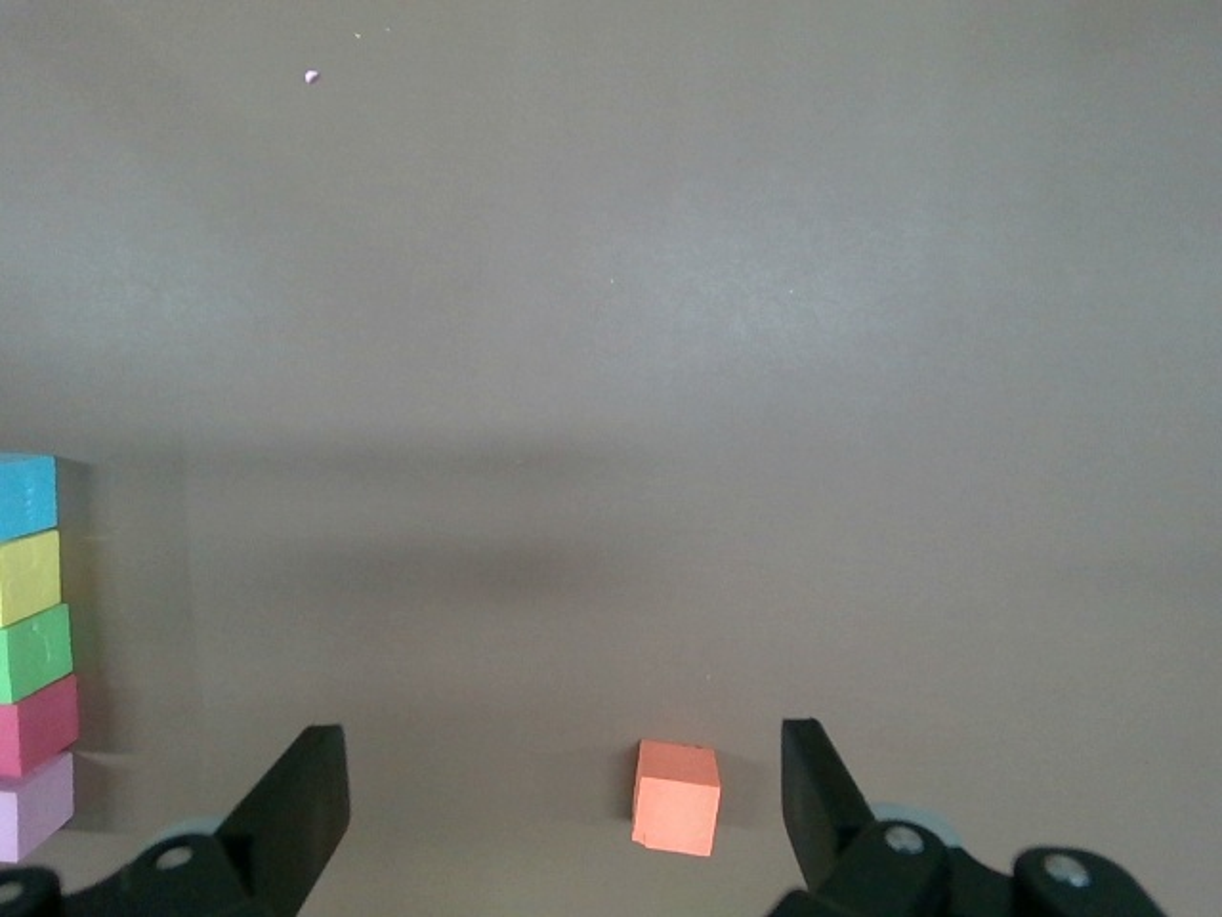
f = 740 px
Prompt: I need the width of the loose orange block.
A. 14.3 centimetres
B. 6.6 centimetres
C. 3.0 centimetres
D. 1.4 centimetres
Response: B

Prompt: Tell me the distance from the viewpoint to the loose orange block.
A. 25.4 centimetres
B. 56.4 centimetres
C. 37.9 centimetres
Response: B

